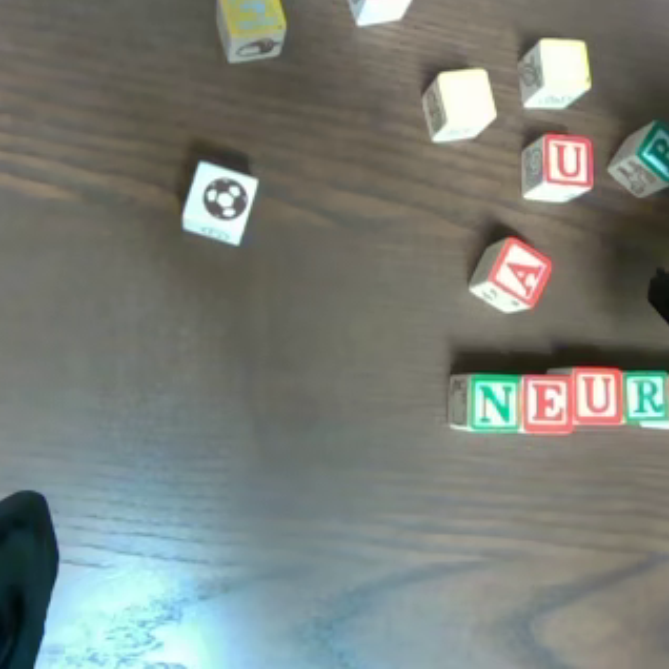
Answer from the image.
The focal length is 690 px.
The estimated width of the red-faced cube seen at (560, 154) is 4 centimeters.
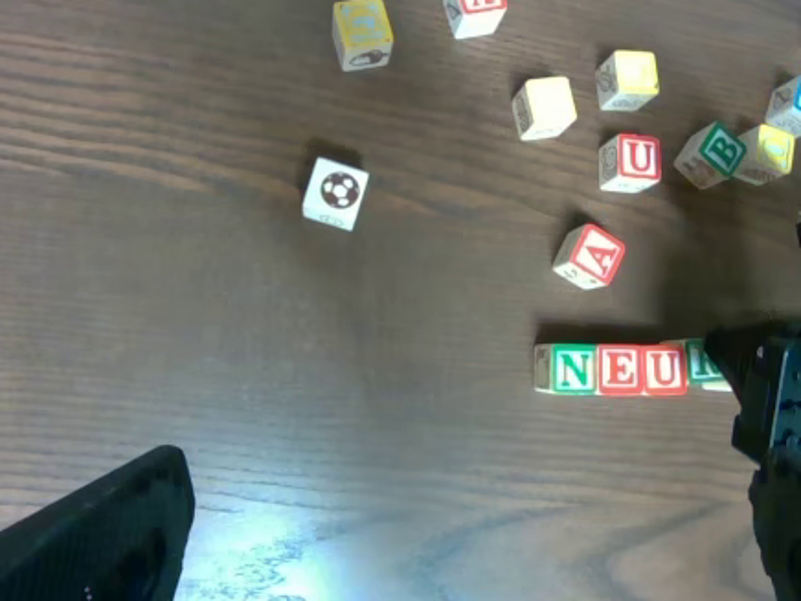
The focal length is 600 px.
The estimated width of the yellow-faced cube seen at (542, 103) is 4 centimeters.
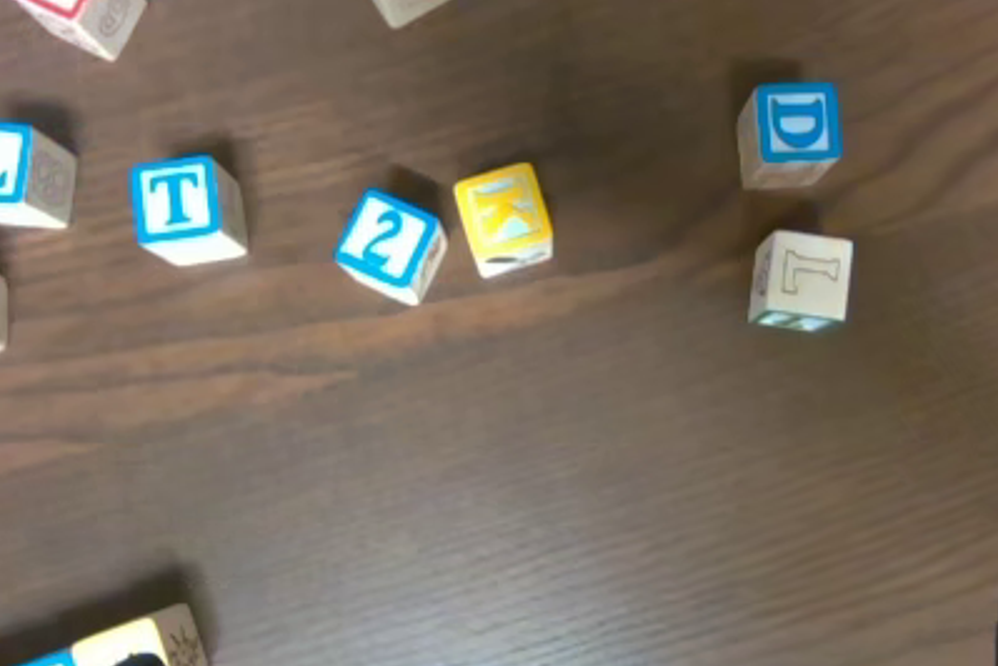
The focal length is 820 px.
The estimated width of the white-faced cube seen at (391, 246) is 3 centimeters.
